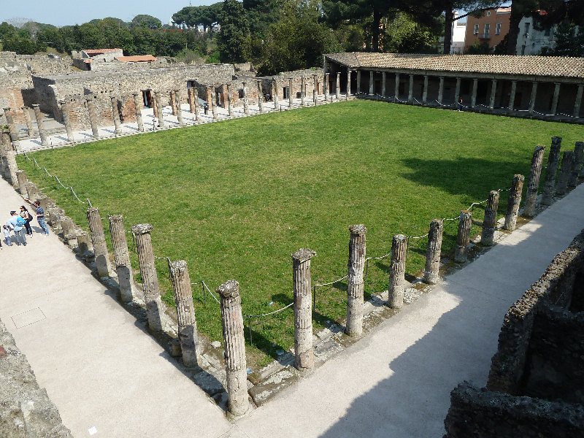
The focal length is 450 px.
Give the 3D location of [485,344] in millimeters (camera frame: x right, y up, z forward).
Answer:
(3670, -2385, 8570)

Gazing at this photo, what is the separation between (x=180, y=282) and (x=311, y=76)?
110ft

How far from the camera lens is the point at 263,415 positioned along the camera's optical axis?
7195 millimetres

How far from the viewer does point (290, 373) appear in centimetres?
802

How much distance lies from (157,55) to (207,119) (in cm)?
5349

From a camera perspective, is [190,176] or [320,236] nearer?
[320,236]

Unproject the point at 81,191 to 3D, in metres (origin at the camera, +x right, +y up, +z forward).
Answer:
(-7.96, 1.03, 17.11)

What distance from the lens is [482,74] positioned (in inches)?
1182

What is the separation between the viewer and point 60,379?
7.92 meters

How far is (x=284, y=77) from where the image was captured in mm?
36719

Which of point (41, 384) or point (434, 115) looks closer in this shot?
point (41, 384)

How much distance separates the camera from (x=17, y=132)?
87.4ft

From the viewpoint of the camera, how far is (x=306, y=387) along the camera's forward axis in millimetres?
7688

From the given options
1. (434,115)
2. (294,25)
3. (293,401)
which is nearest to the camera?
(293,401)

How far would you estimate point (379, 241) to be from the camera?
12.6 meters

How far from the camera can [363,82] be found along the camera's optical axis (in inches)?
1614

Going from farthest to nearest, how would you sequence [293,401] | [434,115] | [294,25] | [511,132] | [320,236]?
1. [294,25]
2. [434,115]
3. [511,132]
4. [320,236]
5. [293,401]

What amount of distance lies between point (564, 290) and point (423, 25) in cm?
3588

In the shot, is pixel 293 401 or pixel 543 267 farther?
pixel 543 267

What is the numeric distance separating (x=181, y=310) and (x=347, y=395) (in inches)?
126

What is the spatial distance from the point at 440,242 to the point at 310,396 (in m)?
4.89

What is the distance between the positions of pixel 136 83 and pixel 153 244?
22432mm

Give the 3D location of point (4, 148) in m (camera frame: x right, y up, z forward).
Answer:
(-11.79, 2.89, 18.58)
